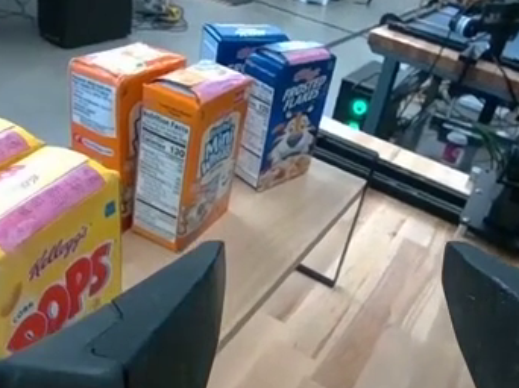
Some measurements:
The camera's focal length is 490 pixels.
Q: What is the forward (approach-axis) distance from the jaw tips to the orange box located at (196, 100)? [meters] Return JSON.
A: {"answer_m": 0.20}
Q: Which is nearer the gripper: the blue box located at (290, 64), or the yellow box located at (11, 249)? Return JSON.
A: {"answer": "yellow box"}
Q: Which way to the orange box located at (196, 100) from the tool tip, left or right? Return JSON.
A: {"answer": "left"}
